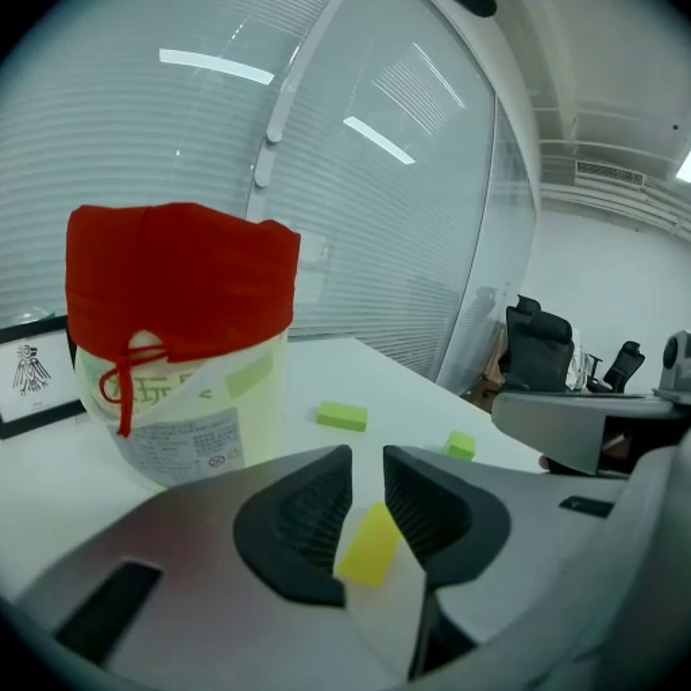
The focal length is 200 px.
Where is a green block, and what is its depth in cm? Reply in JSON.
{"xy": [343, 416], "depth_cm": 23.4}
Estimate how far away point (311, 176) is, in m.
0.360
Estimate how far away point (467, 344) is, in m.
1.490
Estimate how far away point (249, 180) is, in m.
0.292
